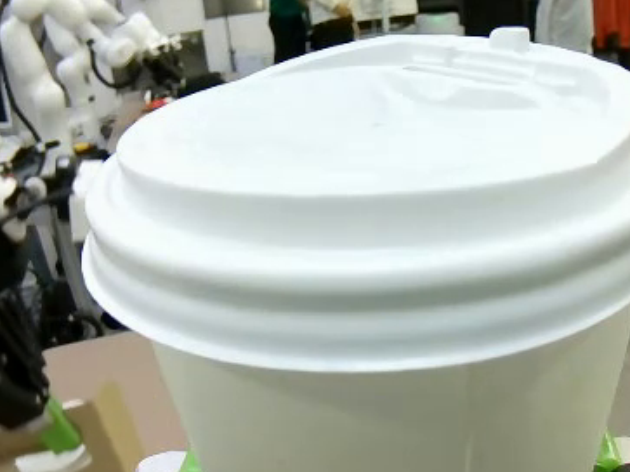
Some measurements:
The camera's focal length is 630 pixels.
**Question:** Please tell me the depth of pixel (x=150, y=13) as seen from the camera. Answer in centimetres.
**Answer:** approximately 572.1 centimetres

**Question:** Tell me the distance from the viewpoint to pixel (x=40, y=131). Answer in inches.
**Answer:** approximately 79.5 inches

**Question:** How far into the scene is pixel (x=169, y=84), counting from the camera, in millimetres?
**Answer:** approximately 2153 millimetres

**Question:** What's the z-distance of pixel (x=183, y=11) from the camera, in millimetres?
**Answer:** approximately 5802 millimetres

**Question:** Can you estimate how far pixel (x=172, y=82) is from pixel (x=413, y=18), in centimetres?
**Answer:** approximately 329.2 centimetres

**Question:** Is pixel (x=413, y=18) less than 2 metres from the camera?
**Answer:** no

